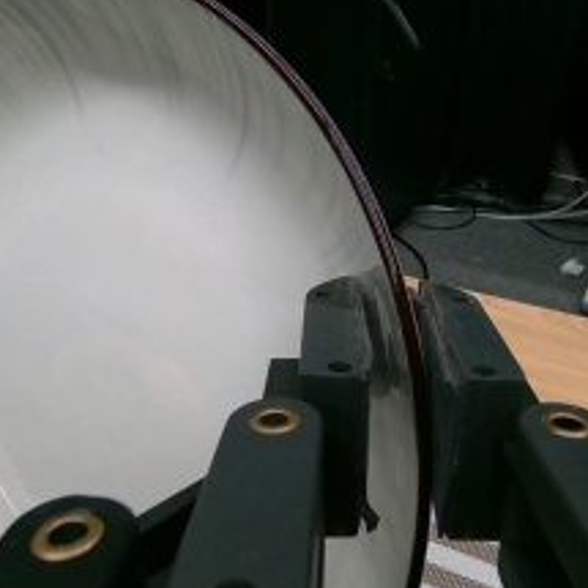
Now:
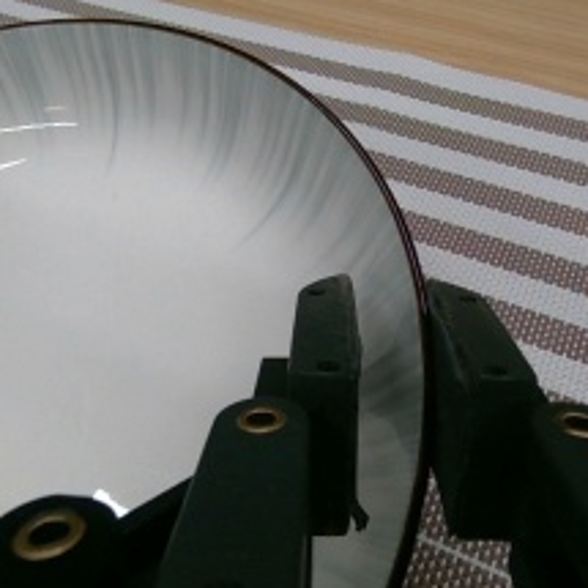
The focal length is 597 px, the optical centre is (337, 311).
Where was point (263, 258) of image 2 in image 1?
hidden
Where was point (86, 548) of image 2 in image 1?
on the gripper
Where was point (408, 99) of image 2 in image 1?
hidden
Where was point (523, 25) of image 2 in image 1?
hidden
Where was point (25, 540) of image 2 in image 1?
on the gripper
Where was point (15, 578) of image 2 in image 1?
on the gripper
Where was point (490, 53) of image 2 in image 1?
hidden
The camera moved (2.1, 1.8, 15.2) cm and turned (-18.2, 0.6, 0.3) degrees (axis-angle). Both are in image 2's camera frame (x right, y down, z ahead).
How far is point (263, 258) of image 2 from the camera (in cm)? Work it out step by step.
Match in image 1: hidden, so can't triangulate
Depth by eye ≈ 14.9 cm
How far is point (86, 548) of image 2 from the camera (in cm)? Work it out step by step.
Match in image 1: it moves with the camera, so can't triangulate
Depth by eye ≈ 5.4 cm
